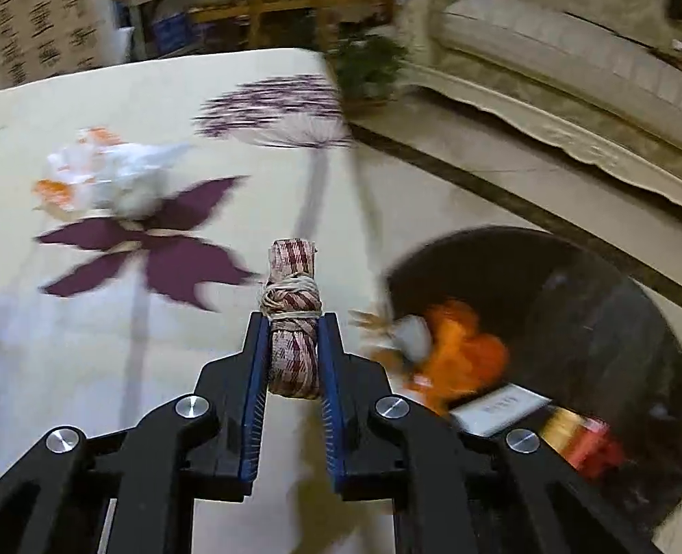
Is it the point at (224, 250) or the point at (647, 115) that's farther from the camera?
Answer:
the point at (647, 115)
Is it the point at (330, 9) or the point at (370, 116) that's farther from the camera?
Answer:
the point at (370, 116)
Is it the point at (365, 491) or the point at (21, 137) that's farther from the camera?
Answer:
the point at (21, 137)
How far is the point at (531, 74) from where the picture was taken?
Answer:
around 48.0 in
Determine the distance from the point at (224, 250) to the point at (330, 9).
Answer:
around 48.0 in
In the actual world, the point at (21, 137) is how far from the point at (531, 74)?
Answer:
around 56.7 in
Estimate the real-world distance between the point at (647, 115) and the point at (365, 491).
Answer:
around 58.2 in
